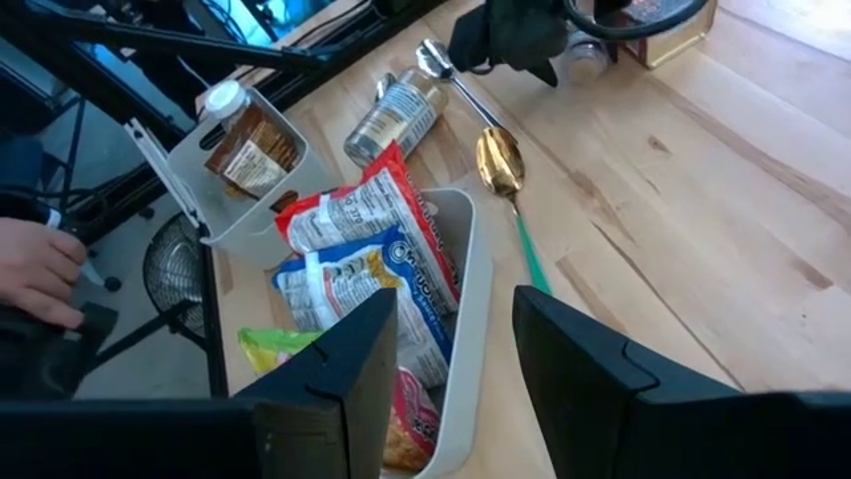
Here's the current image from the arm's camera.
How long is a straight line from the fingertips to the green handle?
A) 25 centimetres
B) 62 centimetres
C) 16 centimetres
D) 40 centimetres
A
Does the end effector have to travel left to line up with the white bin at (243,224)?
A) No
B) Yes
B
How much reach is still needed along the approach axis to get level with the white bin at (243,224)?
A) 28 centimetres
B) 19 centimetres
A
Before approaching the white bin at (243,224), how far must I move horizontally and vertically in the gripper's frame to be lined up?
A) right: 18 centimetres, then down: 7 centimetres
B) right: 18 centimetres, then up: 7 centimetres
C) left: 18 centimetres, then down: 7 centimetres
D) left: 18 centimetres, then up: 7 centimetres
C
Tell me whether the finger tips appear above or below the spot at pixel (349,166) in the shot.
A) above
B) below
B
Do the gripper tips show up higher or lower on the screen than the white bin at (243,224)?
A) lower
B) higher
A
